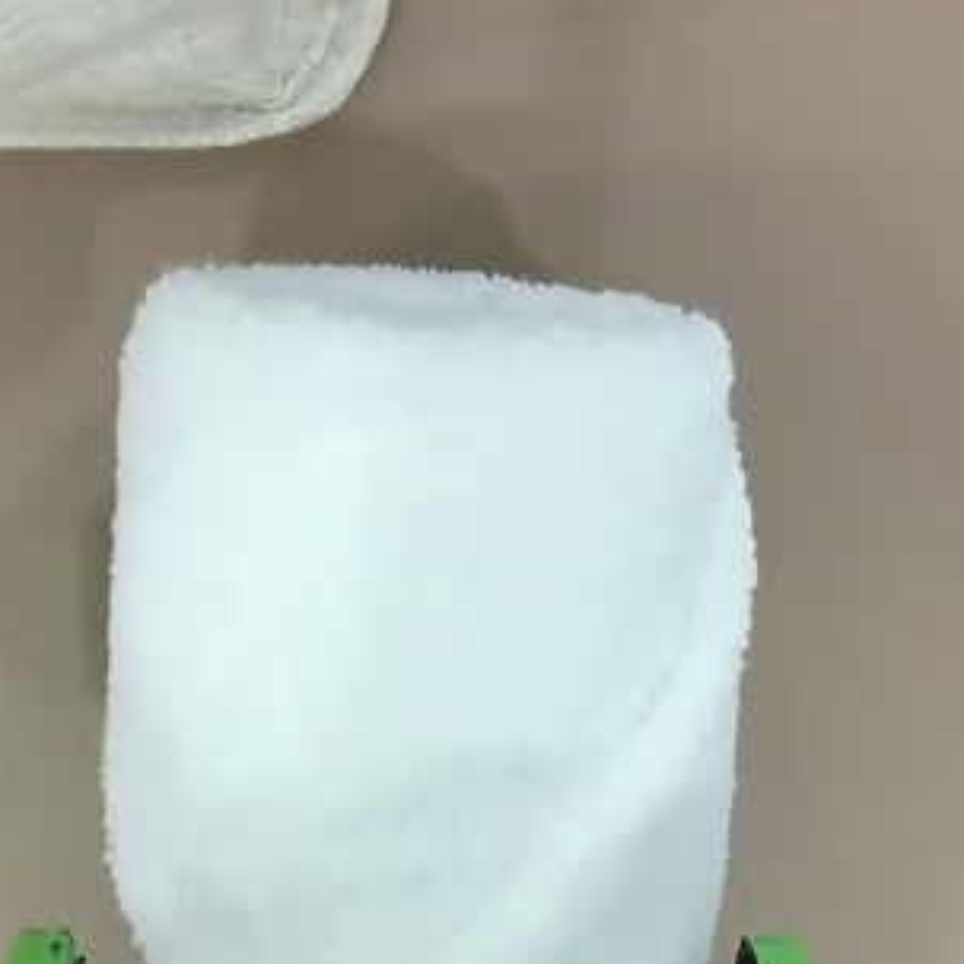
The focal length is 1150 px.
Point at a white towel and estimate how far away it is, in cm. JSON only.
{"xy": [434, 564], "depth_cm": 10.4}
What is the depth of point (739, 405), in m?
0.173
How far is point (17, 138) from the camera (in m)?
0.146
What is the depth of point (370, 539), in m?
0.103
